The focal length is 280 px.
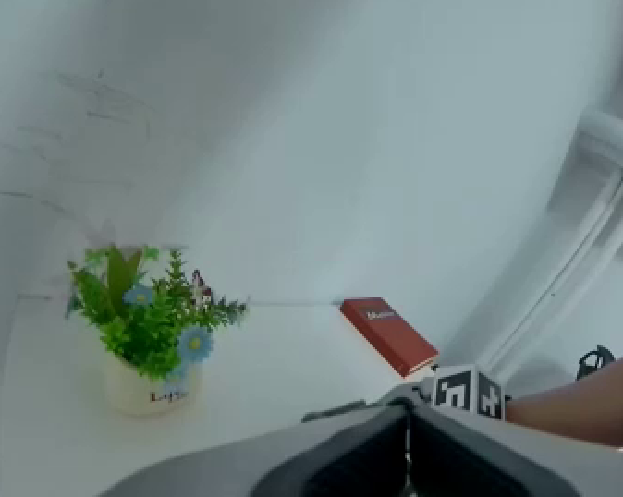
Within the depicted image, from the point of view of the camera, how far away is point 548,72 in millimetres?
647

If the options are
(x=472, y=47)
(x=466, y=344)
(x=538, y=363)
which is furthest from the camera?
(x=466, y=344)

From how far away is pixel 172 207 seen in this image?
43.0 cm

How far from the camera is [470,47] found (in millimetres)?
484

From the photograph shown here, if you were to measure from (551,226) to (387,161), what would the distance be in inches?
61.62

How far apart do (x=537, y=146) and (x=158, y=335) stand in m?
1.33

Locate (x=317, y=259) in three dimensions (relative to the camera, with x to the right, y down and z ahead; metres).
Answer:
(0.012, 0.025, 0.641)

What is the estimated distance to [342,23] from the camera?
1.237 feet

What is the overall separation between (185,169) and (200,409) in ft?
1.07

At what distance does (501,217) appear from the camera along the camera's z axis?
1068 millimetres

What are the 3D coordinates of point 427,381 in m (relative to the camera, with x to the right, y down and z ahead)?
(0.135, 0.165, 0.297)

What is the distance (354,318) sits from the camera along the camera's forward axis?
693 millimetres

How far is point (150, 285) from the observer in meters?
0.33

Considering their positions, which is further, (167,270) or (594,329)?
(594,329)

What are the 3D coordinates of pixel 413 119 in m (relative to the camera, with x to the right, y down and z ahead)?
(0.201, -0.282, 0.544)

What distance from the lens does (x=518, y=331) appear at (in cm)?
131.9

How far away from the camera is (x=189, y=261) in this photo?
1.611 ft

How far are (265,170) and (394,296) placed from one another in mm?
651

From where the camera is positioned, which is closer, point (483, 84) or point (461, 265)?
point (483, 84)

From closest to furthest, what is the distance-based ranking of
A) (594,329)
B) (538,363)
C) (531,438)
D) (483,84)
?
(531,438), (483,84), (594,329), (538,363)

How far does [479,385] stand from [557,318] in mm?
1524

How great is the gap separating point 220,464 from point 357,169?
0.55 metres

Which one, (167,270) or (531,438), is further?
(167,270)
